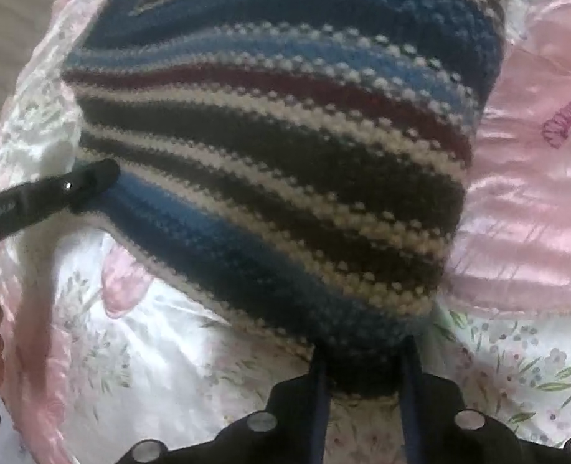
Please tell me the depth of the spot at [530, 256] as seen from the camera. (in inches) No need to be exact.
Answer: 4 inches, roughly.
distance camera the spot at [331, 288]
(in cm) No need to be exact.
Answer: The spot at [331, 288] sits about 11 centimeters away.
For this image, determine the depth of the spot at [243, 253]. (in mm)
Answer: The depth is 133 millimeters.
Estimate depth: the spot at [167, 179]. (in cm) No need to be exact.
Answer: Close to 16 centimeters.
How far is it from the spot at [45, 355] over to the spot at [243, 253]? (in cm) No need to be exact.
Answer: Straight line: 25 centimeters.
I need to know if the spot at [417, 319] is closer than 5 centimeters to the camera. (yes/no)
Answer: no
